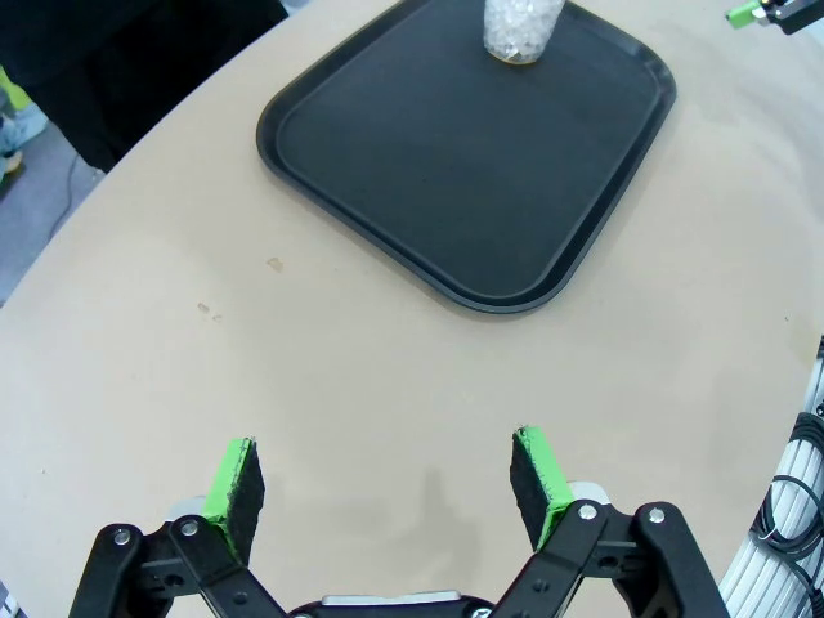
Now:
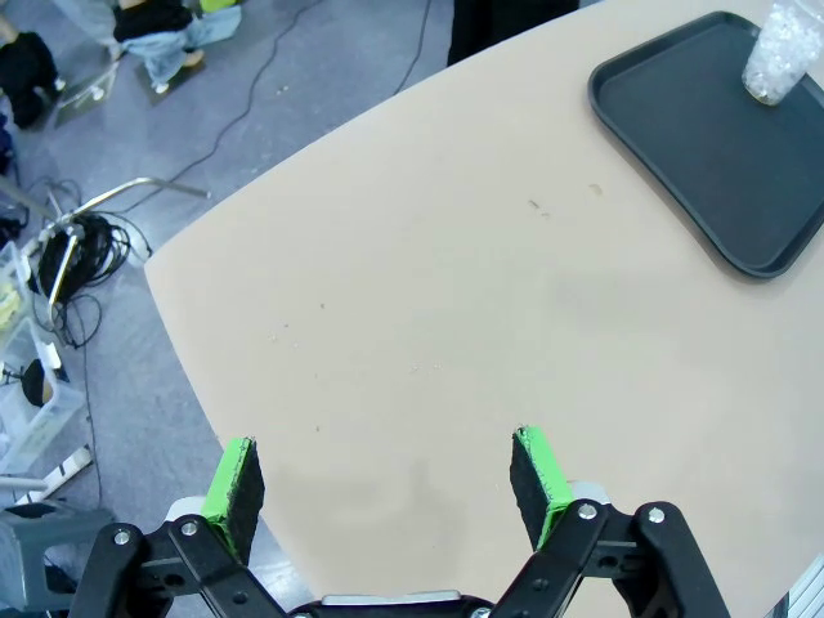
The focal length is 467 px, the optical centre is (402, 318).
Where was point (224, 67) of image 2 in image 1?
[42, 163]
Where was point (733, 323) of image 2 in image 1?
[492, 386]
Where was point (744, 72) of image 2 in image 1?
[485, 33]
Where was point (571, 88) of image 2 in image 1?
[243, 144]
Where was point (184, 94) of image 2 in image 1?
[12, 201]
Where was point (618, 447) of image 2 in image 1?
[362, 579]
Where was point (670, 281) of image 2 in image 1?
[388, 357]
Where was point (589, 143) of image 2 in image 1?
[266, 205]
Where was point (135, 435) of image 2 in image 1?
hidden
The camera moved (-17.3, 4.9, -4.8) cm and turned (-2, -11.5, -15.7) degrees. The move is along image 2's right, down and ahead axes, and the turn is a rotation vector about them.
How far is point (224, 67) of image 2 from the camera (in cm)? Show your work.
Same point in image 1: (42, 163)
Lens distortion: too large to triangulate
Depth by eye ≈ 171.0 cm
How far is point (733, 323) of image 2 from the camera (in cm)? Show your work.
Same point in image 1: (492, 386)
Lens distortion: too large to triangulate
Depth by eye ≈ 31.9 cm
